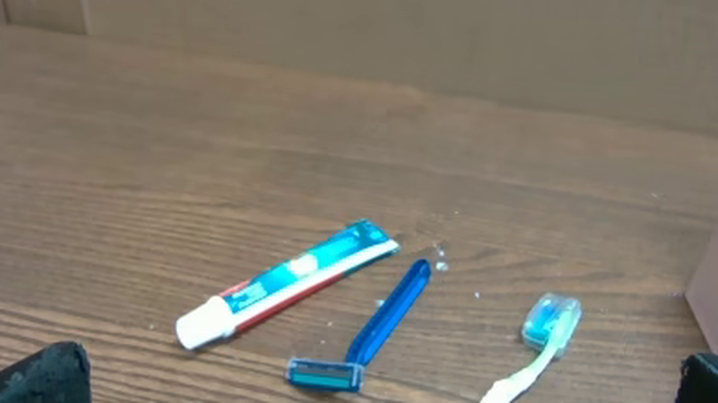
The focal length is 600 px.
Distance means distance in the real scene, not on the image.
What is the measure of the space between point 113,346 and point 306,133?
0.25 meters

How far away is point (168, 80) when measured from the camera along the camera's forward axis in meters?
0.58

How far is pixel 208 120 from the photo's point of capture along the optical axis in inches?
20.22

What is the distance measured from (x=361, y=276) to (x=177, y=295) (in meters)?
0.10

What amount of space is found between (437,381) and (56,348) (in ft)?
0.78

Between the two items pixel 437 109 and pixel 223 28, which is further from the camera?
pixel 223 28

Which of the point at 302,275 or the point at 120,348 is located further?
the point at 302,275

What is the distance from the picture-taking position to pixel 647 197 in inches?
18.12

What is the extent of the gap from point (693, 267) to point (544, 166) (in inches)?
5.61

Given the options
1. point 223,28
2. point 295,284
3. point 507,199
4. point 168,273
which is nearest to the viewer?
point 295,284

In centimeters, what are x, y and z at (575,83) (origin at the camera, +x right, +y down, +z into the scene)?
(21.3, -11.6, 57.2)

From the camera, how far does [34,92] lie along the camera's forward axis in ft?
1.75

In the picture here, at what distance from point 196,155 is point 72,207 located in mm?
98

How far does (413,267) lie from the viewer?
35.9cm

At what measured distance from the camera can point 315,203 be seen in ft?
1.39

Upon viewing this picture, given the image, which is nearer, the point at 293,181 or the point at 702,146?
the point at 293,181

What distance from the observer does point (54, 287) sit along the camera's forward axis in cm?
33.8

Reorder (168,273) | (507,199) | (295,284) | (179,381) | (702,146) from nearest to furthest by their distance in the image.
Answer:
(179,381), (295,284), (168,273), (507,199), (702,146)

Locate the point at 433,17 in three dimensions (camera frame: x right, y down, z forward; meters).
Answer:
(0.072, -0.178, 0.564)

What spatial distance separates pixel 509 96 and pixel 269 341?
38.4 cm

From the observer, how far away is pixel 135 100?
53.7 centimetres

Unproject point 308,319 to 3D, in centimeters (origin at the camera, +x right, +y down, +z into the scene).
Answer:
(-2.7, 6.3, 33.1)

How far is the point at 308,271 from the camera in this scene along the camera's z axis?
338mm
